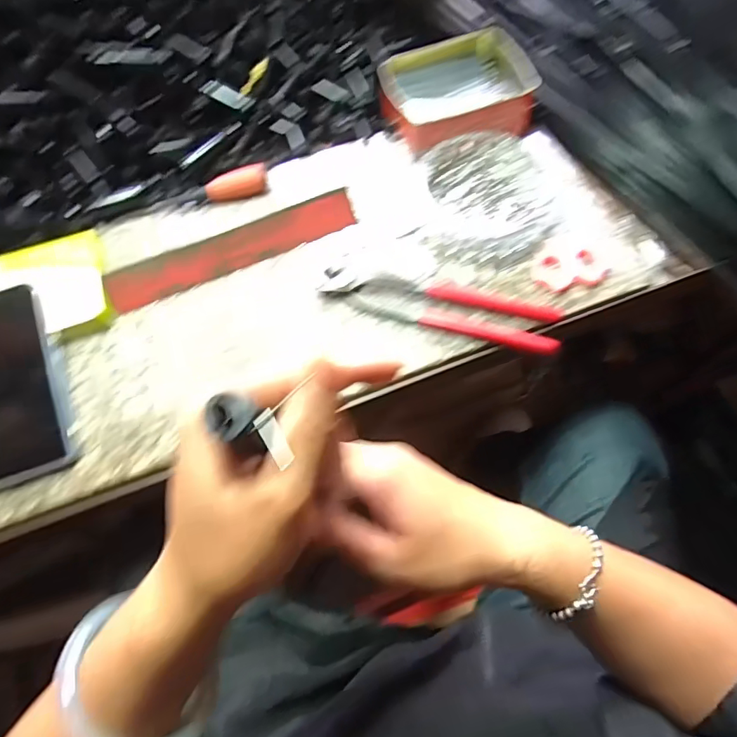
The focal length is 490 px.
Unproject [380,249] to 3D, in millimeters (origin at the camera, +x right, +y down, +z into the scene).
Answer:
(11, -105, 436)

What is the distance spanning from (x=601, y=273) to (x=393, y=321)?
17.9 cm

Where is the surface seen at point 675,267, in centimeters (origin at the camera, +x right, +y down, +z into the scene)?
(27.5, -9.0, 44.0)

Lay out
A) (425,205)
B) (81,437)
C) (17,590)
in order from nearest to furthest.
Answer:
(81,437) < (425,205) < (17,590)

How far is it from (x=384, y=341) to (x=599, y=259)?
0.197 metres

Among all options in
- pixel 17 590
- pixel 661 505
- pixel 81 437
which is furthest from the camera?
pixel 17 590

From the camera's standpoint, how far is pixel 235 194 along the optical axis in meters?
0.475

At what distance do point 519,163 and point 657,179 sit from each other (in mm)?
126

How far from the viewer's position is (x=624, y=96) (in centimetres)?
46.9

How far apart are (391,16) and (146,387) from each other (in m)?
0.515

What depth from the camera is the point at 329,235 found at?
0.448m

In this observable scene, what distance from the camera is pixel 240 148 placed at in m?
0.513

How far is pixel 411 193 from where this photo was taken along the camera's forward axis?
454 millimetres

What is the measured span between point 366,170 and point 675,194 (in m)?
0.282

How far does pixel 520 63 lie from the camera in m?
0.470

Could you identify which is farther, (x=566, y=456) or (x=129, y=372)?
(x=566, y=456)

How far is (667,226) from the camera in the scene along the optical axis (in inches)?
17.62

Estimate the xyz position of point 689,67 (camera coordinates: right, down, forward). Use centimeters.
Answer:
(29.3, -27.5, 45.0)

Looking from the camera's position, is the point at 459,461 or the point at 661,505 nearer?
the point at 661,505

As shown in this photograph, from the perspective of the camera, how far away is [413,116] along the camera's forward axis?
0.444 m

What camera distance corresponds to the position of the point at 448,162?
1.512ft

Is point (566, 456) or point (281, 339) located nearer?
point (281, 339)

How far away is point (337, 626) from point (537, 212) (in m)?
0.447
